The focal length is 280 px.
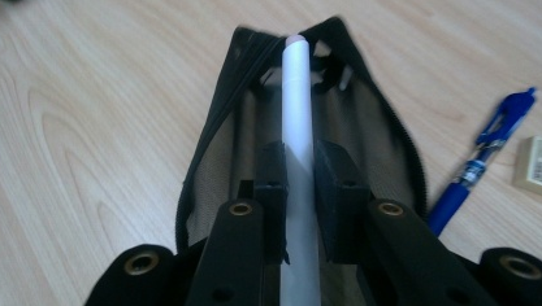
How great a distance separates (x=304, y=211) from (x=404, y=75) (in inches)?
6.37

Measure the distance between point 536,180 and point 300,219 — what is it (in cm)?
16.2

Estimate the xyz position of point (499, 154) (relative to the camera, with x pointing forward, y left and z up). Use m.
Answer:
(0.183, -0.150, -0.001)

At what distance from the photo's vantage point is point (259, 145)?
0.632 ft

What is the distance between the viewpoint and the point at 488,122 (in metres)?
0.191

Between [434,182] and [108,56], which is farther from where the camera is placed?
[108,56]

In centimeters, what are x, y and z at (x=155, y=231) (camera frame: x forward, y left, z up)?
(17.6, 7.2, -4.9)

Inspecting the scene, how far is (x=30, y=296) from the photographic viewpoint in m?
0.167

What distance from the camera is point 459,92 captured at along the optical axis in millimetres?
201

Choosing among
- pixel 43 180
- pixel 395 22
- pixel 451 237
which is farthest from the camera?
pixel 395 22

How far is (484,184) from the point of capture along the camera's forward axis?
0.177 m

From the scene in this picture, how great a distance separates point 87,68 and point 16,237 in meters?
0.131

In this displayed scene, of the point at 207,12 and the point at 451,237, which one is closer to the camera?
the point at 451,237

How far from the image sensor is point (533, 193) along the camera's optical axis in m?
0.174

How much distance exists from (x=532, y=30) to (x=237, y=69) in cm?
23.9

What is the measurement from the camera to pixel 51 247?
176mm

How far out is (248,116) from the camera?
20.1 cm

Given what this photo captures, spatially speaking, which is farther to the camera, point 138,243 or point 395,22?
point 395,22

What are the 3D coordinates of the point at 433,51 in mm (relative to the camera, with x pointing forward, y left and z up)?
(214, -124, 78)

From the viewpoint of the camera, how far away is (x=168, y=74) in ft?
0.714

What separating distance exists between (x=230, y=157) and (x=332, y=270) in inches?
3.69

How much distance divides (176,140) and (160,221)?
0.055 meters

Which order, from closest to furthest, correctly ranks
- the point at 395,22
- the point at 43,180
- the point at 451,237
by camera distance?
1. the point at 451,237
2. the point at 43,180
3. the point at 395,22
